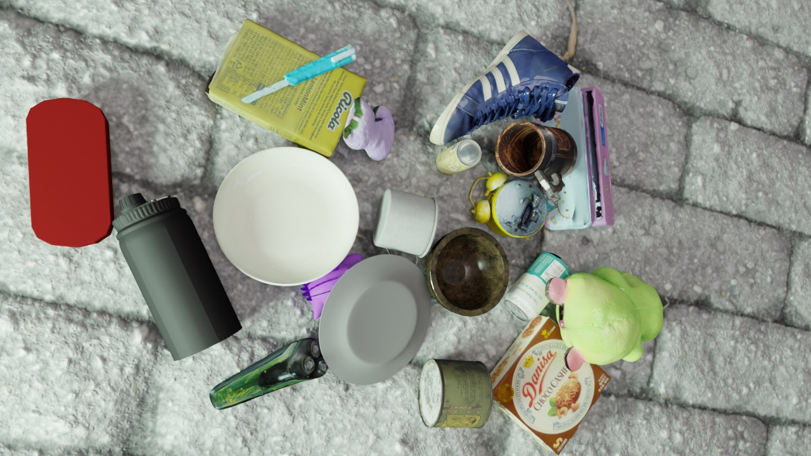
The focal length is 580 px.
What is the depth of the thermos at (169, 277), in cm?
69.4
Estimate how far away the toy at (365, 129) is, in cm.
78.2
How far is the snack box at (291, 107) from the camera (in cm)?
76.8
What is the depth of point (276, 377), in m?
0.703
